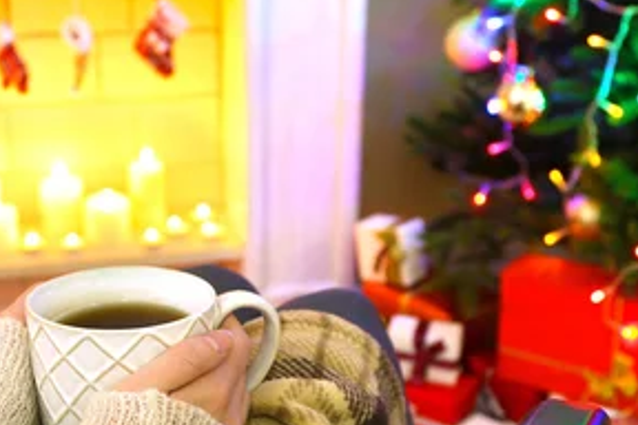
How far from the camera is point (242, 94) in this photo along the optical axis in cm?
191

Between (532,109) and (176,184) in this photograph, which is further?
(176,184)

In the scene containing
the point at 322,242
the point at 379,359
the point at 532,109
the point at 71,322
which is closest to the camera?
the point at 71,322

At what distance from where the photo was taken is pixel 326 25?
1.86 meters

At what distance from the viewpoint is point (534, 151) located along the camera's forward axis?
6.01 feet

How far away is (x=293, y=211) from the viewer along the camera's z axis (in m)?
1.95

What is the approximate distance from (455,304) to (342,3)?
1.91ft

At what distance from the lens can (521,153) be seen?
1790 mm

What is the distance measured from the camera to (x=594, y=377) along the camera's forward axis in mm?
1646

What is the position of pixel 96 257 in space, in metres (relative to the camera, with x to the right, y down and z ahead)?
(-0.43, 0.09, 1.96)

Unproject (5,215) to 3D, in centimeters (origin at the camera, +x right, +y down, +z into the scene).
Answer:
(-60, 1, 193)

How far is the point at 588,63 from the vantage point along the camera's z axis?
162cm

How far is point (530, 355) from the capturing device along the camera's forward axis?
5.54ft

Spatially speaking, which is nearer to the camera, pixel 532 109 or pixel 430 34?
pixel 532 109

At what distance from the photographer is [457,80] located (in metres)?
2.11

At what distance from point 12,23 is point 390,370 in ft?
4.64

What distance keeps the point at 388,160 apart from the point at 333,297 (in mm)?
1411

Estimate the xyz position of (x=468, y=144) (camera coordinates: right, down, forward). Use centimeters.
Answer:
(27, -12, 187)

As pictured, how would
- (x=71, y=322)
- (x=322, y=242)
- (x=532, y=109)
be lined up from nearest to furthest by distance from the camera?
(x=71, y=322) → (x=532, y=109) → (x=322, y=242)

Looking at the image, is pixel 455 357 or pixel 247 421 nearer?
pixel 247 421

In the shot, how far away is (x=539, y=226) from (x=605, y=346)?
0.23 meters

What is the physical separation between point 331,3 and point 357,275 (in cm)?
56

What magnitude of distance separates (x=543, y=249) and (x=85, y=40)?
87cm
